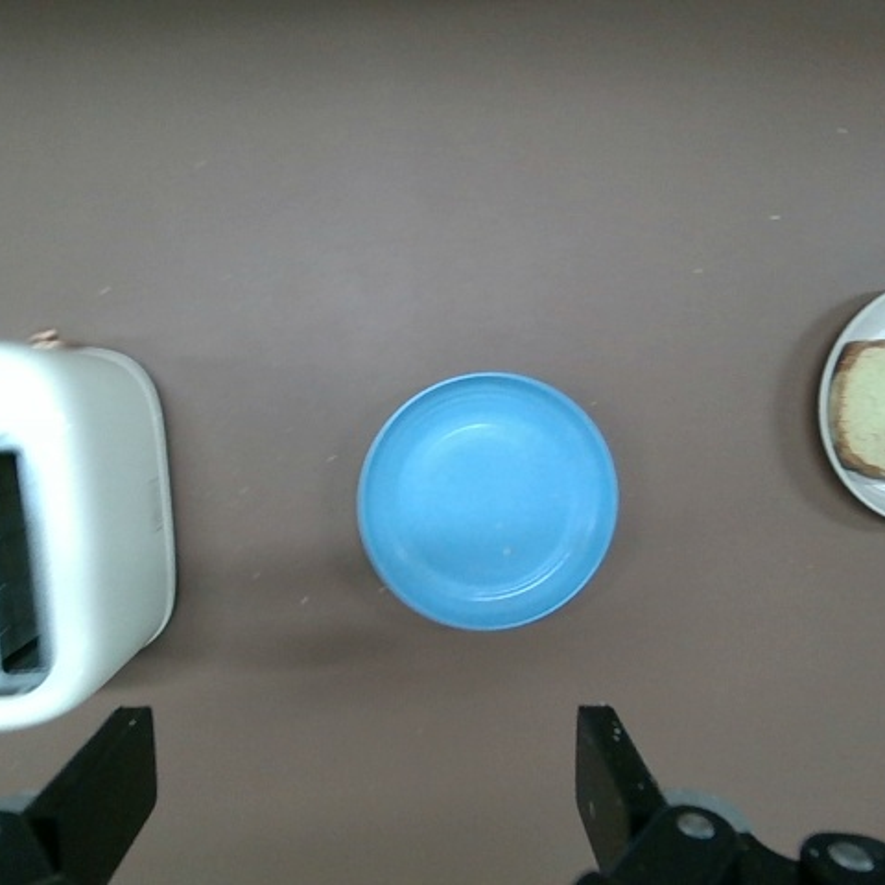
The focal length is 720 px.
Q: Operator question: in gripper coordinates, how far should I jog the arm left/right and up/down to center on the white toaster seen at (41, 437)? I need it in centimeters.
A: 19.6cm left / 4.9cm up
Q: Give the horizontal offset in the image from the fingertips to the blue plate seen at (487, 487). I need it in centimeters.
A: 6.8cm right
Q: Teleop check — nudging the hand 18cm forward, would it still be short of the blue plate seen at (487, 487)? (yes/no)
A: Yes
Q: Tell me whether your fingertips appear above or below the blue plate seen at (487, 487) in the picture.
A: Below
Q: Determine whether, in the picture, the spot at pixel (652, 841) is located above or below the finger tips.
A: Below
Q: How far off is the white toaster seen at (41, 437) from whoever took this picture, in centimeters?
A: 39.2cm
